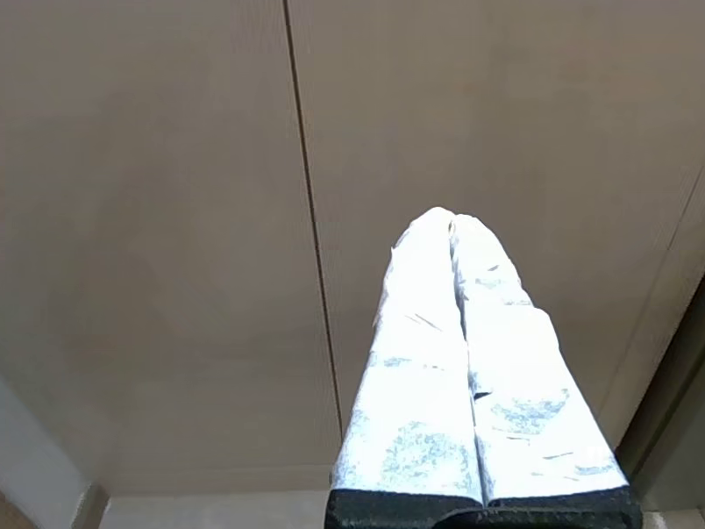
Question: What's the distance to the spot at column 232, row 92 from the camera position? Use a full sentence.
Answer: The spot at column 232, row 92 has a depth from the camera of 0.584 meters.

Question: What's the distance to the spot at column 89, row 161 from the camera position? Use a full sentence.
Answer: The spot at column 89, row 161 has a depth from the camera of 0.641 meters.

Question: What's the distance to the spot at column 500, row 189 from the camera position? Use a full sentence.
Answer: The spot at column 500, row 189 has a depth from the camera of 0.671 meters.

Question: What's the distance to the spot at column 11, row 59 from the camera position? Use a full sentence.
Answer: The spot at column 11, row 59 has a depth from the camera of 0.559 meters.

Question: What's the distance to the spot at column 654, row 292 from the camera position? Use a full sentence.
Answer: The spot at column 654, row 292 has a depth from the camera of 0.798 meters.

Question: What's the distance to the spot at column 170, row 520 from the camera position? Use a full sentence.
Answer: The spot at column 170, row 520 has a depth from the camera of 1.205 meters.

